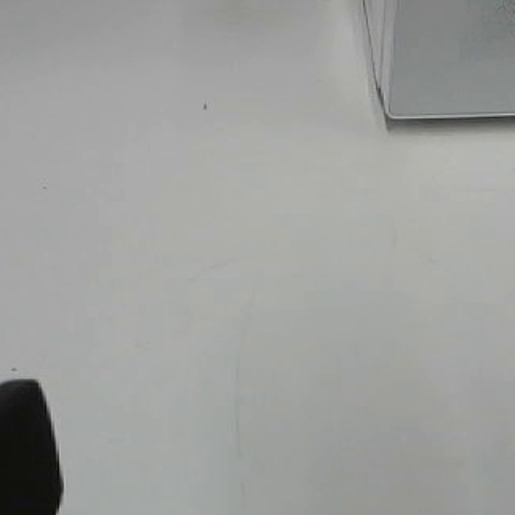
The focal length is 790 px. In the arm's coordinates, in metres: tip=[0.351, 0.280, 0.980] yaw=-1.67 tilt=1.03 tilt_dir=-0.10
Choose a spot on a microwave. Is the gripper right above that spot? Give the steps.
Microwave: at (490, 24)
Going straight down, the gripper lands: below the image
Error right in the image ≈ 0.079 m
Error up in the image ≈ 0.371 m
Image right, in the arm's axes = (cos(yaw), sin(yaw)) = (cos(-1.67), sin(-1.67)) = (-0.099, -0.995)
Image up, in the arm's axes = (-sin(yaw), cos(yaw)) = (0.995, -0.099)
Move = error right × image right + error up × image up = 0.079 × (-0.099, -0.995) + 0.371 × (0.995, -0.099) = (0.361, -0.115) m
Target = tip + move = (0.351, 0.280) + (0.361, -0.115) = (0.712, 0.165) m
Length of the move = √(0.361² + (-0.115)²) = 0.379 m
Lined up (within 0.02 m)? 0.379 ≥ 0.02, so no
